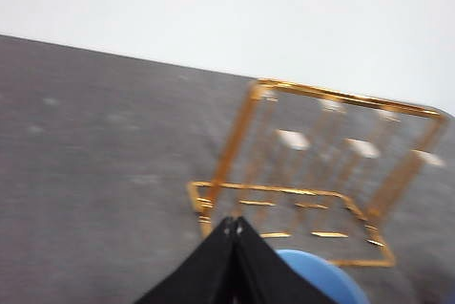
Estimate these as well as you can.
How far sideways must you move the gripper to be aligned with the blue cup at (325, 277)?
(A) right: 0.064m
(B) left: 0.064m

(A)

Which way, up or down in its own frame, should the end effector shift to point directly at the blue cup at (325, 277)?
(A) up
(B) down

(B)

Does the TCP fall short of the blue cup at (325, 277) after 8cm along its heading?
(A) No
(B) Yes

(B)

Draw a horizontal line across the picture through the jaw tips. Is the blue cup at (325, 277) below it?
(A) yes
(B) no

(A)

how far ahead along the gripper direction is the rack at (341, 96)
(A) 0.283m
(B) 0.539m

(A)

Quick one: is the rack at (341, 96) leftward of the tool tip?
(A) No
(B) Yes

(A)

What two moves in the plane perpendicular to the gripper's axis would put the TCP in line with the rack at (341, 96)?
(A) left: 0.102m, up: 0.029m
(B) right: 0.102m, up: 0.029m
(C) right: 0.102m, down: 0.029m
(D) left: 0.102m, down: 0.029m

(C)

